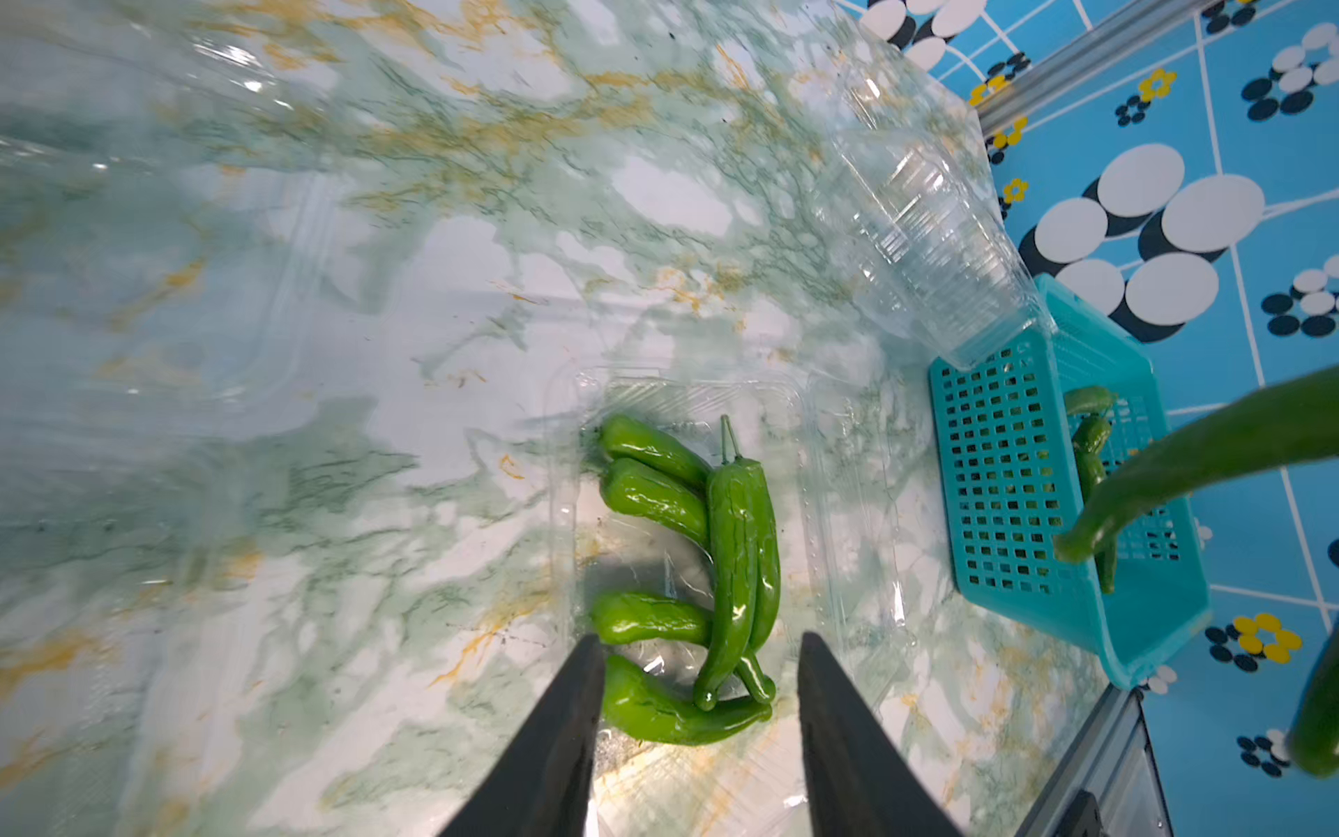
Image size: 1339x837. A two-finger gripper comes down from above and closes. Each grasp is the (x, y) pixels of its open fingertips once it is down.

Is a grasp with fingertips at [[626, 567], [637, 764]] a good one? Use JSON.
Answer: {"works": true}

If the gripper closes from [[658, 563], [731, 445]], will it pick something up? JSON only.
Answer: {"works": true}

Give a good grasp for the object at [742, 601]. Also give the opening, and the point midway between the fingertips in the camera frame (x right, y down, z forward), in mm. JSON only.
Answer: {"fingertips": [[612, 748], [653, 578]], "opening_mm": 66, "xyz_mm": [-26, 113, 214]}

